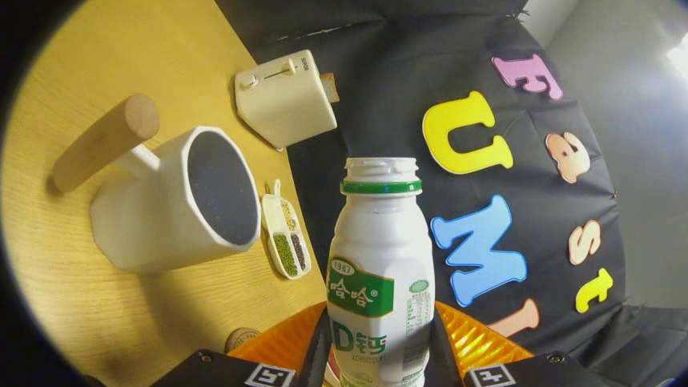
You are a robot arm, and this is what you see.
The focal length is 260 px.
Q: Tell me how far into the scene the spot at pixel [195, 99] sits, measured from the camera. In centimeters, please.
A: The camera is 32 cm from the spot at pixel [195, 99].
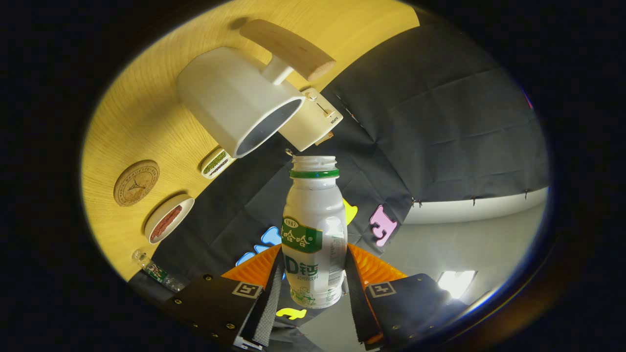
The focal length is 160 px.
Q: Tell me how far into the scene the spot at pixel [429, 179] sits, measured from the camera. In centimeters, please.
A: The camera is 106 cm from the spot at pixel [429, 179].
